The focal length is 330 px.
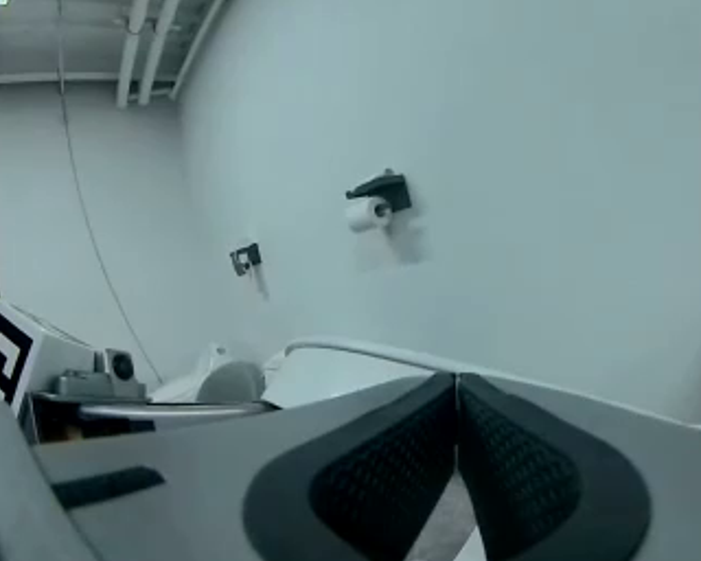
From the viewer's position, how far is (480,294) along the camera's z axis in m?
0.816

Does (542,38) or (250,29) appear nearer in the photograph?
(542,38)

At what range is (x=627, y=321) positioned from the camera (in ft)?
1.773

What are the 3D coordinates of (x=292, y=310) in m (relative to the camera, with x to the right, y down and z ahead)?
(-0.277, 0.142, 1.660)

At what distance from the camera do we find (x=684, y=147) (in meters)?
0.352

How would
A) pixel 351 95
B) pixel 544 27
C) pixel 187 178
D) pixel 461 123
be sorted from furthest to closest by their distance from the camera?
1. pixel 187 178
2. pixel 351 95
3. pixel 461 123
4. pixel 544 27

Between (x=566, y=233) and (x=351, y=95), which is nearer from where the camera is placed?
(x=566, y=233)

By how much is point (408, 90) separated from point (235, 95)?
1.224 metres

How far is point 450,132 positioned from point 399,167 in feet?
0.647

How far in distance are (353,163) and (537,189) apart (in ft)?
2.014

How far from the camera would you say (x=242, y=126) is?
161.5 centimetres

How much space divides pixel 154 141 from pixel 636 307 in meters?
3.136

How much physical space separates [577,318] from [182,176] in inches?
112.09

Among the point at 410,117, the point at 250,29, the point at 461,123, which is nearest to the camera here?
the point at 461,123

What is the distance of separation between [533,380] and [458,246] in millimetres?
405

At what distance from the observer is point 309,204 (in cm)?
129.7

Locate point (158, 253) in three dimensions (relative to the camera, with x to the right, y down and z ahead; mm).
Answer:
(-1445, -155, 2492)

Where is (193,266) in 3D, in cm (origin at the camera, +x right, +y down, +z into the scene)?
(-121.0, -7.8, 261.5)

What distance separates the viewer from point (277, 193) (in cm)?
148.0

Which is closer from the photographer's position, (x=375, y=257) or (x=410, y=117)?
(x=410, y=117)

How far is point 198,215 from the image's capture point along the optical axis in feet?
8.245

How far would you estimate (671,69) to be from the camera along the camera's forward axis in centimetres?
31.7

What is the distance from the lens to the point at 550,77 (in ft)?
1.645
